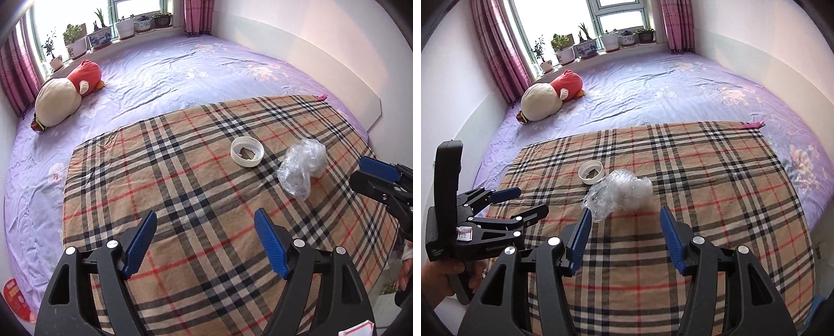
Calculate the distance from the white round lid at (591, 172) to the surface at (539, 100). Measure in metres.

0.891 m.

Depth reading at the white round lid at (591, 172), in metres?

0.247 m.

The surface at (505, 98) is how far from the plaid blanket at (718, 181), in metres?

1.825 m.

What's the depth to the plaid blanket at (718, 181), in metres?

0.189 m.

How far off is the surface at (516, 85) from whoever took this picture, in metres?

1.118 m.

